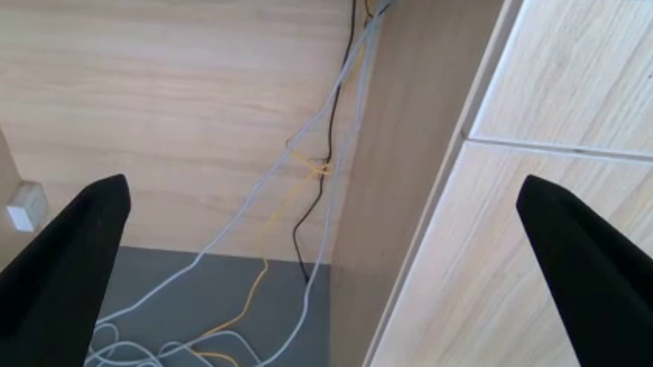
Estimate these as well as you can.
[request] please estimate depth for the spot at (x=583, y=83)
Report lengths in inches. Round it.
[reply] That's 15 inches.
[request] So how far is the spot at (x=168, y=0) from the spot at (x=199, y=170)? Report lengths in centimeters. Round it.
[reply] 37 centimeters or so.
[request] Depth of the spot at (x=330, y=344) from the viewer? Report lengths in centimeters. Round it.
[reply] That's 113 centimeters.
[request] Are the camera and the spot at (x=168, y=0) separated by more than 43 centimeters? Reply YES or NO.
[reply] YES
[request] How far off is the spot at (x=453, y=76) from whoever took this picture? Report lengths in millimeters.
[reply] Somewhere near 469 millimeters.
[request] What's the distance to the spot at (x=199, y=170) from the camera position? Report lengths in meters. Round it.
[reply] About 1.11 meters from the camera.
